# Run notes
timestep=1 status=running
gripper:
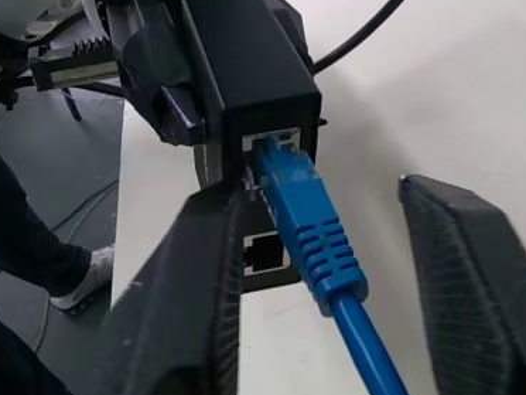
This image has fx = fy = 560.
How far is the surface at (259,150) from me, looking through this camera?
About 11.8 centimeters
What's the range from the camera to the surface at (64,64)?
About 20.7 centimeters
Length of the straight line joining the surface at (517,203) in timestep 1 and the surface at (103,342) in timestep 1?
About 19.7 centimeters
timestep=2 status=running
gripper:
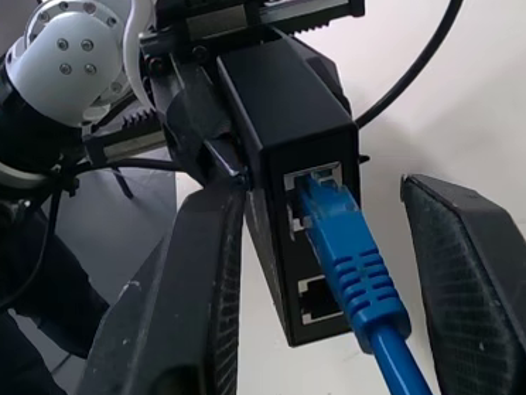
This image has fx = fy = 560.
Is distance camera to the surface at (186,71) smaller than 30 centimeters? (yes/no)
Yes
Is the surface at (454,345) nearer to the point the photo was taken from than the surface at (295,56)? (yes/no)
Yes
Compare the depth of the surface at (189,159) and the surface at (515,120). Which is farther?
The surface at (515,120)
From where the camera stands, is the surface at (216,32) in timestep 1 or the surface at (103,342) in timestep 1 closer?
The surface at (103,342) in timestep 1
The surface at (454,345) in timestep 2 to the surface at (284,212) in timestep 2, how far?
About 4.7 centimeters
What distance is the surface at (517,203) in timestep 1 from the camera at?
About 22.0 centimeters
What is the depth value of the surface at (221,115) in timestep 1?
About 11.3 centimeters
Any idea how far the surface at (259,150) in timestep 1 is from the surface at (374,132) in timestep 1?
About 16.7 centimeters
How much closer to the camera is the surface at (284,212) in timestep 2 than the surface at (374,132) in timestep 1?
15.9 centimeters
